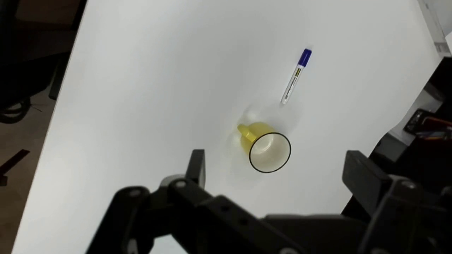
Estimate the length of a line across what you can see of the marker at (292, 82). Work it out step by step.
Real span: about 13.4 cm
Edges: (283, 104), (308, 49)
Span in pixels = sqrt((308 - 283)^2 + (104 - 49)^2) = 60 px
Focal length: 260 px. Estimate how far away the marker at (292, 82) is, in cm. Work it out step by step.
Depth = focal length * real span / span in pixels = 260 * 13.4 / 60 = 58.1 cm
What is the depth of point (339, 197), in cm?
77.0
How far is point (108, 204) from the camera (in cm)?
60.6
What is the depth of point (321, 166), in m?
0.71
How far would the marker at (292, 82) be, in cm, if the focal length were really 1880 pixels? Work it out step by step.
Depth = focal length * real span / span in pixels = 1880 * 13.4 / 60 = 419.9 cm
